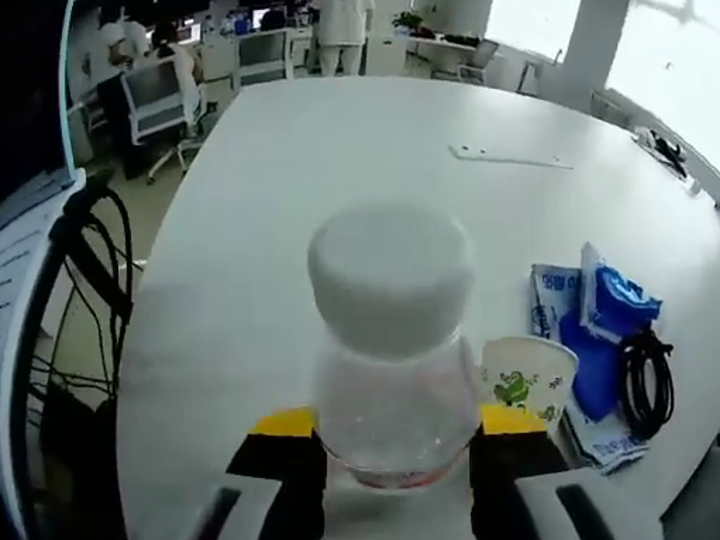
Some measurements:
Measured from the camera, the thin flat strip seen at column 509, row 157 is forty-seven centimetres away.
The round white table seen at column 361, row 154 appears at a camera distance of forty-four centimetres.
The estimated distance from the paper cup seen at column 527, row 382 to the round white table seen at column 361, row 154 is thirty-nine centimetres.
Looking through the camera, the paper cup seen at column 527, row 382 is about fifteen centimetres away.
